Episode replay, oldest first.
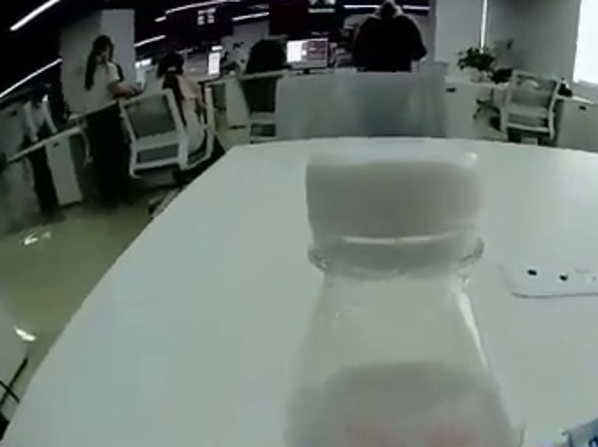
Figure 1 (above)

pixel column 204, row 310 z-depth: 32.6 cm
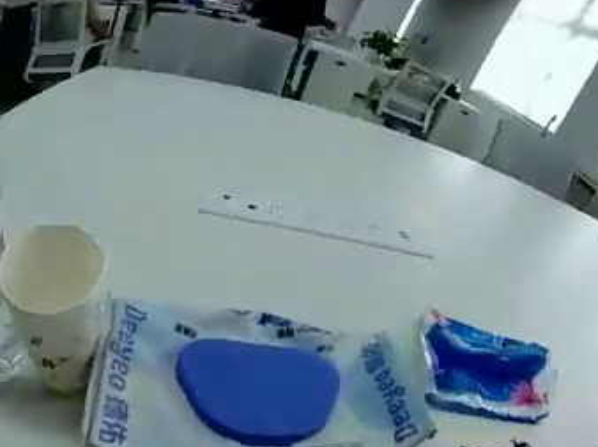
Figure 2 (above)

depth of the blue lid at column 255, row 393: 21.3 cm
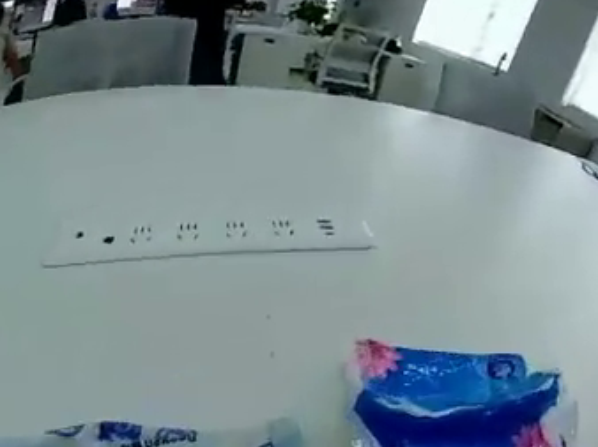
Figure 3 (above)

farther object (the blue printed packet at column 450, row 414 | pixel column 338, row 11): pixel column 338, row 11
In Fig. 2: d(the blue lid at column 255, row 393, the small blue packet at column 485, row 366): 19.9 cm
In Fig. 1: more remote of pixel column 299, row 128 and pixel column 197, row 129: pixel column 197, row 129
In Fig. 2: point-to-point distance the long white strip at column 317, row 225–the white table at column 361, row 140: 41.3 cm
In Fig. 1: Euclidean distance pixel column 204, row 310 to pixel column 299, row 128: 68.3 cm
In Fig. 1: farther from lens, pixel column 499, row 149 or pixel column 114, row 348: pixel column 499, row 149
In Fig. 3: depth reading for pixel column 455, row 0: 320.7 cm
